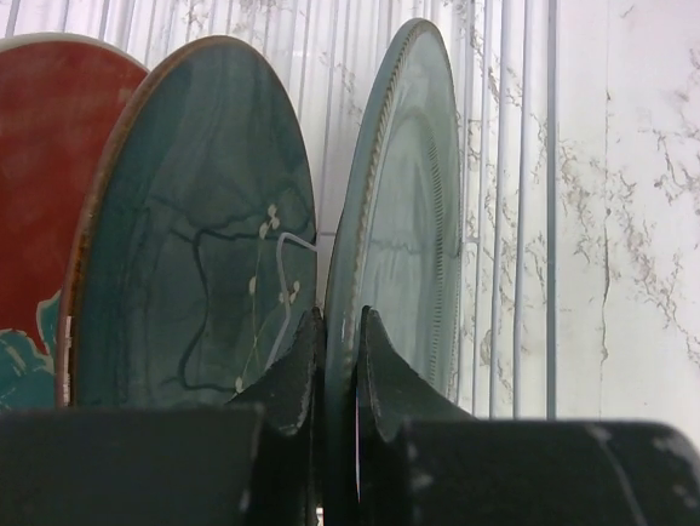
Need depth of pixel [270, 348] from the camera. Measure in centimetres.
Answer:
Maybe 25.8 cm.
Need depth of pixel [600, 28] from the camera. Measure in centimetres.
Answer:
Maybe 33.4 cm.
Need depth of pixel [139, 120] from the camera. Measure in centimetres.
Answer:
Maybe 11.9 cm.
